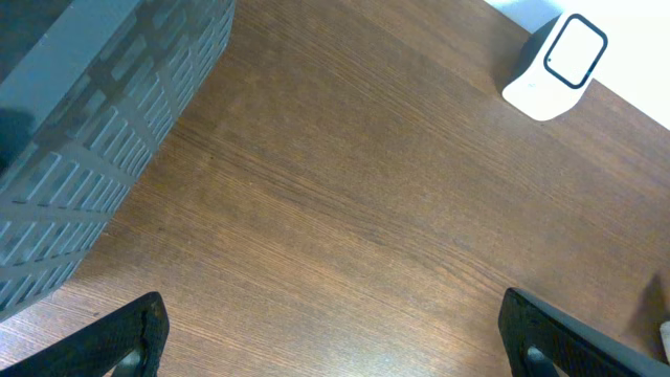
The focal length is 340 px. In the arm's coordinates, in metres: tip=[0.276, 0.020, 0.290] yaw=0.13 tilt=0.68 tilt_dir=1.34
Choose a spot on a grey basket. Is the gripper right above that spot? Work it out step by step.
Grey basket: pixel (103, 80)
Where the gripper would land: (259, 262)
Error right in the picture ≈ -0.094 m
Error up in the picture ≈ 0.094 m
Picture right, in the arm's axes = (cos(yaw), sin(yaw)) = (cos(0.13), sin(0.13)) = (0.992, 0.130)
Picture up, in the arm's axes = (-sin(yaw), cos(yaw)) = (-0.130, 0.992)
Move = error right · picture right + error up · picture up = -0.094 · (0.992, 0.130) + 0.094 · (-0.130, 0.992) = (-0.105, 0.081) m
New position = tip + move = (0.276, 0.020) + (-0.105, 0.081) = (0.171, 0.101) m
Distance to move = √((-0.105)² + 0.081²) = 0.133 m
Lined up (within 0.02 m)? 0.133 ≥ 0.02, so no
